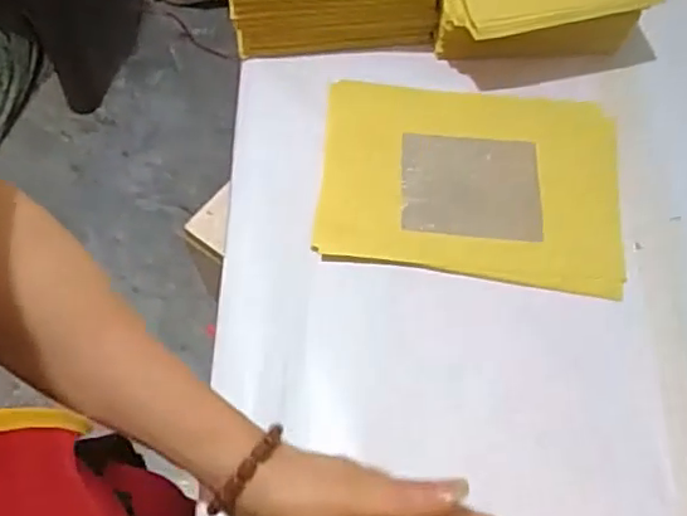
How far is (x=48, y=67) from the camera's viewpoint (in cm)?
167.8

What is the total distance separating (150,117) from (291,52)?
1.20 metres

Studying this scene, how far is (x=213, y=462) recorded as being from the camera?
33.5 cm

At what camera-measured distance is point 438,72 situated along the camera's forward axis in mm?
603

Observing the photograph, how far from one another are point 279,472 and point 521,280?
253 millimetres

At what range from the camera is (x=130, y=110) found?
172.1cm

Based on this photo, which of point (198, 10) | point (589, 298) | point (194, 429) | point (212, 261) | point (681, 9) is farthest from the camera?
point (198, 10)

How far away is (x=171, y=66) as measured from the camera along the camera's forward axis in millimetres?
1760

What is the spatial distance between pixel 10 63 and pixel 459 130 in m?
1.42

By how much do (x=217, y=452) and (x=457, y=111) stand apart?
0.35 meters

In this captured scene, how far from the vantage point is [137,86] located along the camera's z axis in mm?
1752

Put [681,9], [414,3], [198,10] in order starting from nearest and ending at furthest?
[414,3]
[681,9]
[198,10]

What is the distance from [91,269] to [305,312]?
0.26 metres

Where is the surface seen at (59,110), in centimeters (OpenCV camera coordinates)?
(-69.4, -36.2, 172.2)

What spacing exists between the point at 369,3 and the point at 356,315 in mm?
249

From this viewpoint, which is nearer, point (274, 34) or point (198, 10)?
point (274, 34)

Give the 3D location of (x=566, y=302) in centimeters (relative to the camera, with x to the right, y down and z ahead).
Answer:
(16.1, 3.2, 50.8)

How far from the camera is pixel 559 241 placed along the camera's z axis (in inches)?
20.57

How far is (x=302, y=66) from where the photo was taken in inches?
23.58

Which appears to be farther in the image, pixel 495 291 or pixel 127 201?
pixel 127 201

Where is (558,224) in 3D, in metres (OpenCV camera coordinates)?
(0.161, -0.025, 0.528)

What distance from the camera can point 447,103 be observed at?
0.58m

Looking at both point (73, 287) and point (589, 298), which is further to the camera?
point (589, 298)
